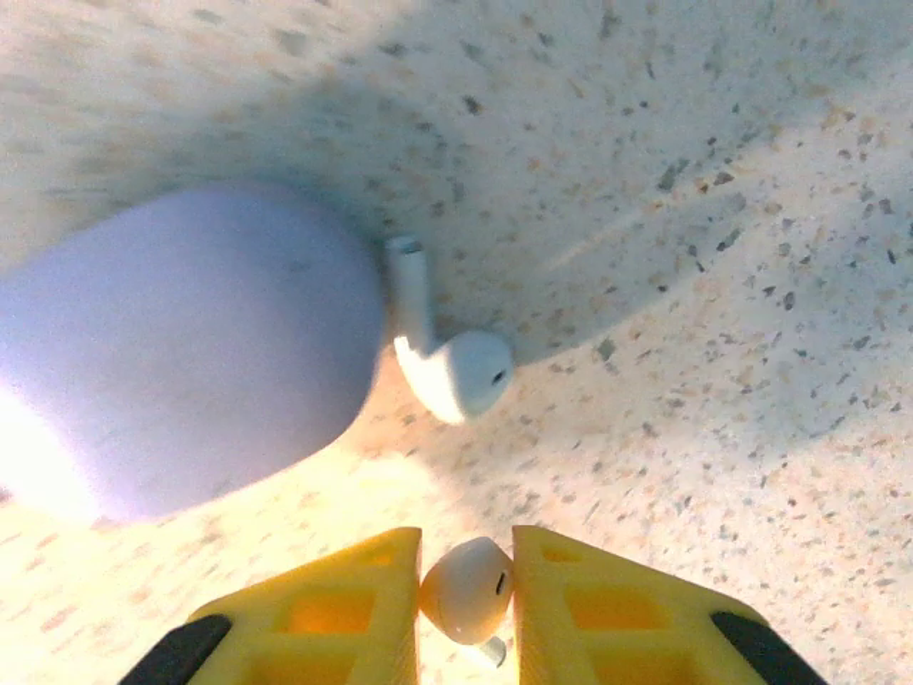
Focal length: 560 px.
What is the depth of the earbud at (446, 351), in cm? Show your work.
True span ≈ 2.6 cm
Opposite edges: (391, 288), (492, 405)
Span in pixels = √((492 - 391)² + (405 - 288)²) = 155 px
Depth = focal length · true span / span in pixels = 560 · 2.6 / 155 = 9.4 cm
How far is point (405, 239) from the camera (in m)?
0.09
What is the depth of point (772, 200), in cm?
9.5
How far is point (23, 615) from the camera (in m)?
0.12
